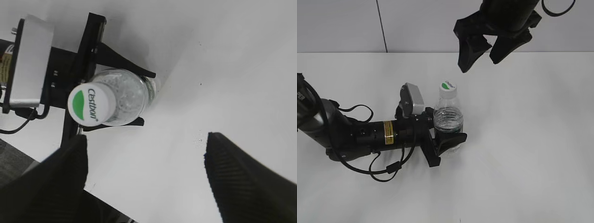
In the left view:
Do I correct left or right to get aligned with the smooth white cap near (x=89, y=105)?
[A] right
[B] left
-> B
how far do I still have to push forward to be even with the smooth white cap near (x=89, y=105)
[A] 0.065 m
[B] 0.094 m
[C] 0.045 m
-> C
